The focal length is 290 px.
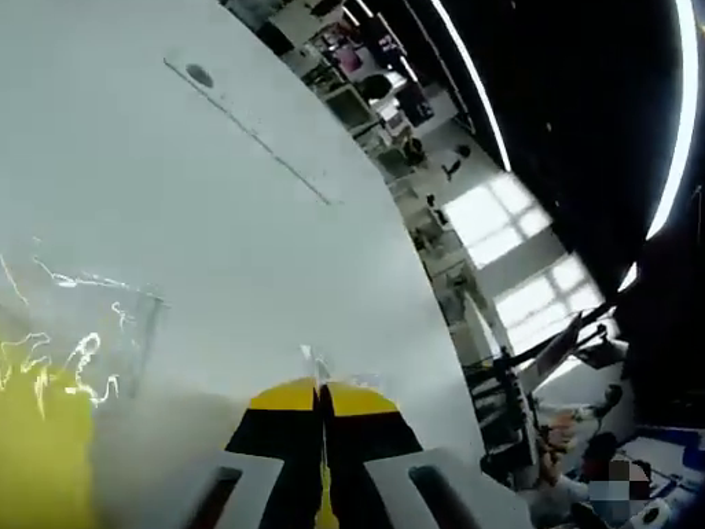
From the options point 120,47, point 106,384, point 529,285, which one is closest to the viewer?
point 106,384

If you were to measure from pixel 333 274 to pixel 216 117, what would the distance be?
0.197m

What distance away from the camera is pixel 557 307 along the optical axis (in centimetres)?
370.7

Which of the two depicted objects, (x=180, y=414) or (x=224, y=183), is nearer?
(x=180, y=414)

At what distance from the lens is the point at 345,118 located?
7.208 feet

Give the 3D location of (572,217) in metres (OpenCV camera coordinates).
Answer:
(3.517, -0.648, 3.598)

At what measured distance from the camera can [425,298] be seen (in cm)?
60.7

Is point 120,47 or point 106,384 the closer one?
point 106,384

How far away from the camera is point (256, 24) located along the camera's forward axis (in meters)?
1.944

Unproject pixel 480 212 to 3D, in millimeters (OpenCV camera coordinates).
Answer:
(2420, -935, 5044)

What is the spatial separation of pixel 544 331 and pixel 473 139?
4.312m

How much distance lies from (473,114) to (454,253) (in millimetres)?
3000

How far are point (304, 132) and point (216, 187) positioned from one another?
320mm

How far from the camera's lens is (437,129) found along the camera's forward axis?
6253 millimetres

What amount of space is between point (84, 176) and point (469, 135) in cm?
699.0

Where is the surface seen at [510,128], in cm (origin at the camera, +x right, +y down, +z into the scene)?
(274.0, -220.9, 400.5)

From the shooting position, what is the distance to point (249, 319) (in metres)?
0.164

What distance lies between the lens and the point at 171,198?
0.148 m

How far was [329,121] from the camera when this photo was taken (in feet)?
2.376

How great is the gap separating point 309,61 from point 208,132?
111.63 inches

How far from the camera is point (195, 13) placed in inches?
12.35

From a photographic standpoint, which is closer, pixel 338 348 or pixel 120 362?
pixel 120 362

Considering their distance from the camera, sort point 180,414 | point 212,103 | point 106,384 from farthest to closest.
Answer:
point 212,103 → point 180,414 → point 106,384
